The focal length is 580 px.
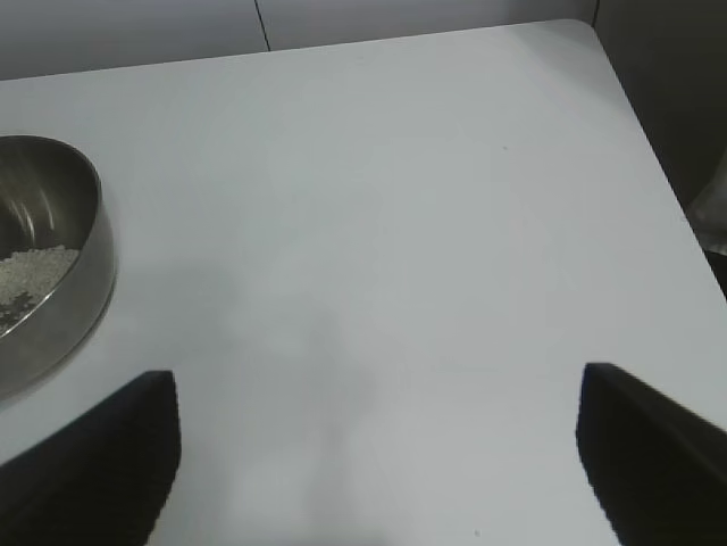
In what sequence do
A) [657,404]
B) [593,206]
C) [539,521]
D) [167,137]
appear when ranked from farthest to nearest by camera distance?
1. [167,137]
2. [593,206]
3. [539,521]
4. [657,404]

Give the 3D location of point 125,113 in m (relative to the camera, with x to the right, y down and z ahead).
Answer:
(-0.230, -0.140, 0.559)

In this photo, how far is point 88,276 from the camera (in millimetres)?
365

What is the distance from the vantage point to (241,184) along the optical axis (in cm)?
47.8

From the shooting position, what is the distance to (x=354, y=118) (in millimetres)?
529

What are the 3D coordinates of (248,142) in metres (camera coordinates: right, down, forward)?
(-0.105, -0.104, 0.515)

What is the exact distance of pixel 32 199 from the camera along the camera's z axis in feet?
1.489

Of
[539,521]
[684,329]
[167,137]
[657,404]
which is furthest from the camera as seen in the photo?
[167,137]

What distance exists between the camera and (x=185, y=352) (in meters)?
0.371

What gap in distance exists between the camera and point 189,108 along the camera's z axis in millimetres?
558

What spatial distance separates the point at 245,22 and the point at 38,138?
29.8cm

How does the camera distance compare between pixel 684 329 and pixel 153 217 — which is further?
pixel 153 217

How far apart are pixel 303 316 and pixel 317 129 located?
208 mm

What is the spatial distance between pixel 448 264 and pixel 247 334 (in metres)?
0.144

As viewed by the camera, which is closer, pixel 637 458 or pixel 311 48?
pixel 637 458

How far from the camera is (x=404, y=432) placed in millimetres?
325

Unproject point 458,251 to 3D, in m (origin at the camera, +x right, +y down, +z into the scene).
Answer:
(0.064, -0.006, 0.412)

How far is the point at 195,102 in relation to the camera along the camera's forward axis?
56.3 cm

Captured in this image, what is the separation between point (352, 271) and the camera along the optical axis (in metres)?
0.406

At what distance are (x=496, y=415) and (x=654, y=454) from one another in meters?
0.242

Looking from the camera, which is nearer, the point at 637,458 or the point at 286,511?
the point at 637,458

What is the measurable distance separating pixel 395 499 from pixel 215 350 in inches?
5.76

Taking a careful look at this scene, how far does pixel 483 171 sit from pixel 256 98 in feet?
0.776
